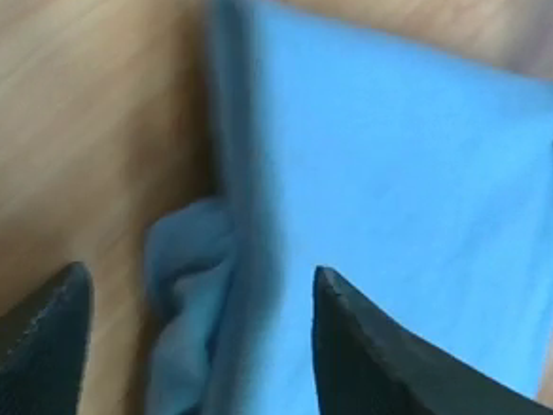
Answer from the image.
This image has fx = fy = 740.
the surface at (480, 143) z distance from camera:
27.2 centimetres
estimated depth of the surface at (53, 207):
13.9 centimetres
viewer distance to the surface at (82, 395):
15.7 centimetres
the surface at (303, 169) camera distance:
17.6 centimetres
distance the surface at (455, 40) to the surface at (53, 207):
20.3 centimetres
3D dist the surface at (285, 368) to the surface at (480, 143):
13.4 centimetres
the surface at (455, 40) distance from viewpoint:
29.5 centimetres
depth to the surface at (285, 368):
17.6 centimetres
